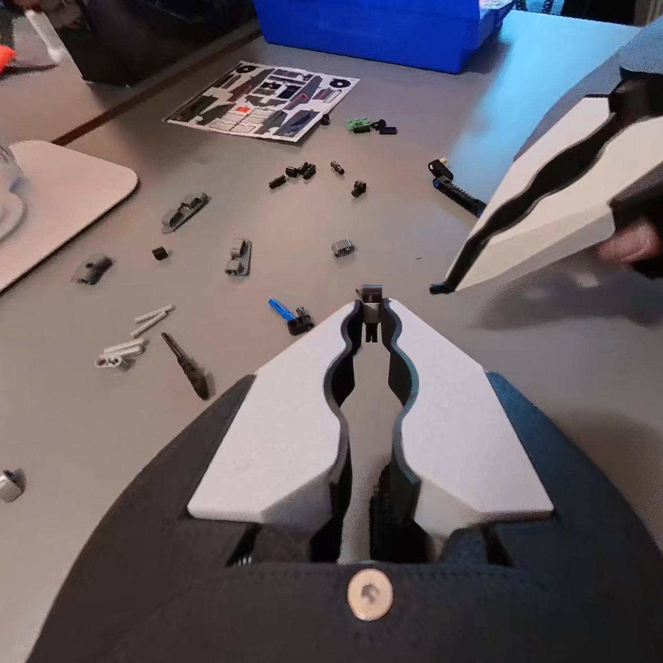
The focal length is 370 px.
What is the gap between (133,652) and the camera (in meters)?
0.046

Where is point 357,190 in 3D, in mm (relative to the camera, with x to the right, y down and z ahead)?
(24, -114, 298)

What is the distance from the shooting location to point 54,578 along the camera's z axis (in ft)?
0.573

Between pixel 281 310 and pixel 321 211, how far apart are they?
0.103m

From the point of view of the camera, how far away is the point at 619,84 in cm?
14.7

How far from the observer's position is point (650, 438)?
0.543ft

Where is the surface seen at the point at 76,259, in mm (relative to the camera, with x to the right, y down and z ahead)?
(-185, -53, 297)

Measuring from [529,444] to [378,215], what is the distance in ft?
0.801

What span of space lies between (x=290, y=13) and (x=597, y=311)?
19.15 inches

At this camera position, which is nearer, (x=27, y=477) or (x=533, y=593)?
(x=533, y=593)

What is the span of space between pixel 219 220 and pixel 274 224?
0.045 metres

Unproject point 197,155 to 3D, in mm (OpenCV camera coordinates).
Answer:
(-121, -164, 363)

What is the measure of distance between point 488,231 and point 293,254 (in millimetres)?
151

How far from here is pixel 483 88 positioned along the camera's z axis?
1.254 ft

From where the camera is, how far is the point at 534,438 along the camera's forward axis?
0.071 meters

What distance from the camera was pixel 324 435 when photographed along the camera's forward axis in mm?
78

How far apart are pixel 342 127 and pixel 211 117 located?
14.0 cm

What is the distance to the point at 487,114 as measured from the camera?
0.352m

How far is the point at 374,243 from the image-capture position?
10.59 inches
